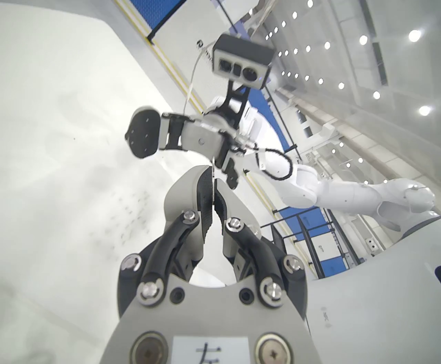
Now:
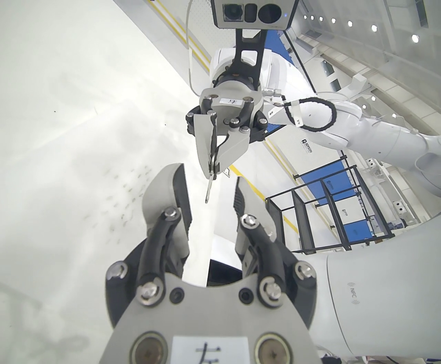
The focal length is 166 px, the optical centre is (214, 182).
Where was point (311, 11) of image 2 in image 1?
[288, 68]
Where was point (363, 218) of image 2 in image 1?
[338, 254]
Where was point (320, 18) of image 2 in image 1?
[296, 75]
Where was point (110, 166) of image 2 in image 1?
[116, 189]
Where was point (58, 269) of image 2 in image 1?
[63, 279]
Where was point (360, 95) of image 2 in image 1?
[330, 141]
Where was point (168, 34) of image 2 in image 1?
[165, 75]
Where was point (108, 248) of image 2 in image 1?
[107, 263]
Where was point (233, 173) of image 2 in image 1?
hidden
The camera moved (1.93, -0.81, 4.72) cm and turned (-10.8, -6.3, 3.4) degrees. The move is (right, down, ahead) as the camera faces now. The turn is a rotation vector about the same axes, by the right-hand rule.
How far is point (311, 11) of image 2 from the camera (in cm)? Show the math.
In image 1: (288, 68)
Lens distortion: too large to triangulate
Depth ≈ 489.4 cm
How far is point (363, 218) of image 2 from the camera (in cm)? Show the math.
In image 1: (338, 254)
Lens distortion: too large to triangulate
Depth ≈ 536.7 cm
